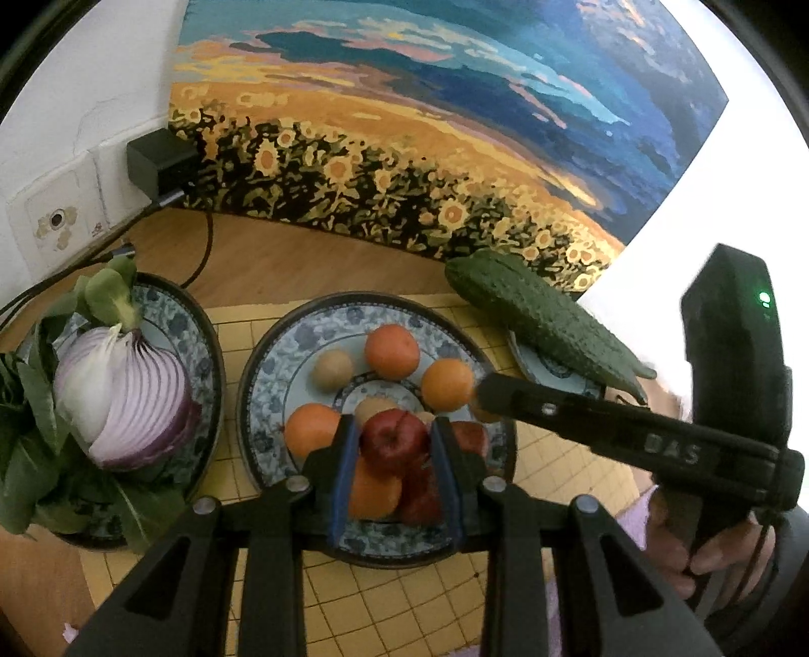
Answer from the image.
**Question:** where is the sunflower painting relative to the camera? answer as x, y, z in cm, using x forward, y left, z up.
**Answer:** (19.2, -12.0, 17.8)

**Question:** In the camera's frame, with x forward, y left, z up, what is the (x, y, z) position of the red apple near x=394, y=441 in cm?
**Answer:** (12.0, -0.1, -3.8)

